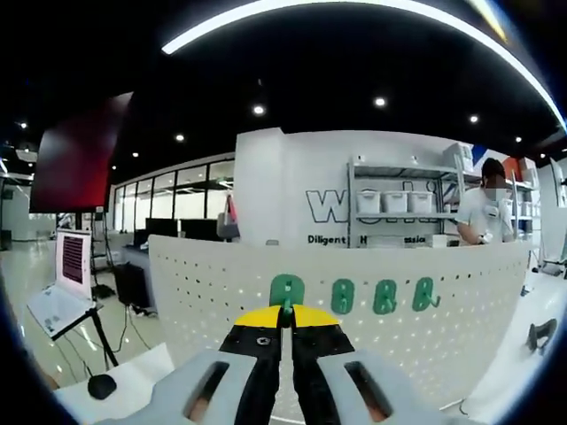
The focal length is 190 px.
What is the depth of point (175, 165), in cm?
397.3
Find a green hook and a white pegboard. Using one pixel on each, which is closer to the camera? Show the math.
Green hook: pixel (287, 293), depth ≈ 12.6 cm
White pegboard: pixel (213, 284), depth ≈ 24.2 cm
Depths: 12.6 < 24.2
Answer: green hook
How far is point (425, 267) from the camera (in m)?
0.167
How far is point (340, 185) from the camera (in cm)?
254.3
